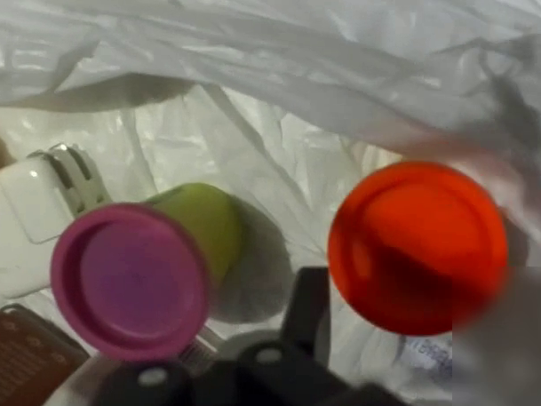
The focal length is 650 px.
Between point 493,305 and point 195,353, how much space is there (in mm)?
117

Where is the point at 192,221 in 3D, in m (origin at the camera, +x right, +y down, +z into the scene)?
(-0.024, 0.006, 0.215)

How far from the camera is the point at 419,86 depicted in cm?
16.0

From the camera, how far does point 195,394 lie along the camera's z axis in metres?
0.114

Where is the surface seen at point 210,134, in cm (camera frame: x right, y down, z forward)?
(-2.1, -2.5, 24.3)

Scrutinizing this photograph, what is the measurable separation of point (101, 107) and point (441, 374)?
0.528ft

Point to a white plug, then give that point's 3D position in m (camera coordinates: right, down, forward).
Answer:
[22, 225], at (-0.085, 0.008, 0.247)

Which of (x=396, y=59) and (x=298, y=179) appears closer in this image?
(x=396, y=59)

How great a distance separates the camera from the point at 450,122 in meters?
0.160

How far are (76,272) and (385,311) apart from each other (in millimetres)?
99

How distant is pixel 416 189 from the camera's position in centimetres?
17.7

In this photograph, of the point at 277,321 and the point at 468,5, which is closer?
the point at 468,5

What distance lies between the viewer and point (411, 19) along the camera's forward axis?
19.2 cm

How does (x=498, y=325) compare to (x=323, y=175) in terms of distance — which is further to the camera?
(x=323, y=175)

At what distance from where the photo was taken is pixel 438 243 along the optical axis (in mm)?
179

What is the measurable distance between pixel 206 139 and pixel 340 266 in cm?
8.3

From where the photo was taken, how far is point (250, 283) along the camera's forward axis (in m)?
0.256

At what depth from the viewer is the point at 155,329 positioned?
0.709 feet
